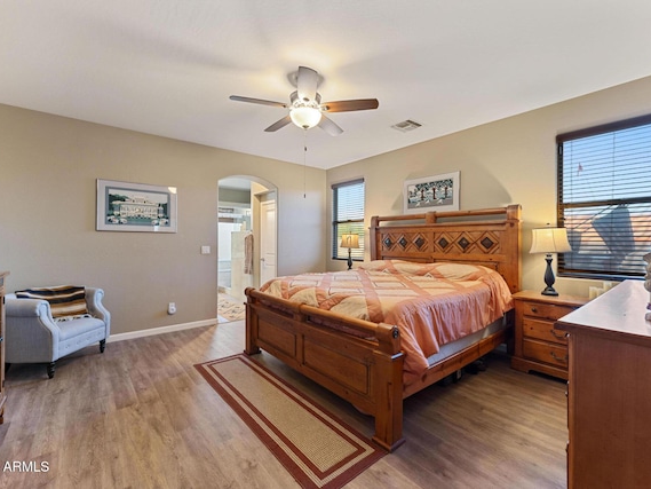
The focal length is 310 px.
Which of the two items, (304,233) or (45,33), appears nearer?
(45,33)

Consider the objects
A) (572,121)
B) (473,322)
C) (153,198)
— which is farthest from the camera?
(153,198)

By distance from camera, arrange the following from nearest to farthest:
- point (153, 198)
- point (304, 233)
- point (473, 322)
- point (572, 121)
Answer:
1. point (473, 322)
2. point (572, 121)
3. point (153, 198)
4. point (304, 233)

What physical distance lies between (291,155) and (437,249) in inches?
110

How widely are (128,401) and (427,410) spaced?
2.37 metres

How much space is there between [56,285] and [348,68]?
13.0 feet

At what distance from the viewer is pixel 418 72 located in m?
2.62

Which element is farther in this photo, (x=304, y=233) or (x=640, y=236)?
(x=304, y=233)

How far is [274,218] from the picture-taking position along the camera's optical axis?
18.5ft

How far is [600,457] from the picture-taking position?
101 cm

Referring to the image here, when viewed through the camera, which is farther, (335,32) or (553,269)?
(553,269)

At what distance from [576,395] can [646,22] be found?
256cm

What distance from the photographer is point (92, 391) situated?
2.66 meters

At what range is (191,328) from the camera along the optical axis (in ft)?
14.7

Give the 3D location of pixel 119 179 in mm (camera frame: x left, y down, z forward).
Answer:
(2613, -832, 3961)

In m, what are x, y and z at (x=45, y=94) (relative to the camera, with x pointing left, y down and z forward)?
(2.76, -1.48, 3.09)

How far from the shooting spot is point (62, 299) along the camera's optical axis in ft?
11.2

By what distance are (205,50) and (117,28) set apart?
555mm

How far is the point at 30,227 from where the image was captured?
3.46 m

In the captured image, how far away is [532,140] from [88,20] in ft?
13.4

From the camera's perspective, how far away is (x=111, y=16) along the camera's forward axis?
2014 mm

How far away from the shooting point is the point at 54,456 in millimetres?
1873

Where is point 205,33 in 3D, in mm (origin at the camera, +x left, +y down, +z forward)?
(836, -1474, 2161)
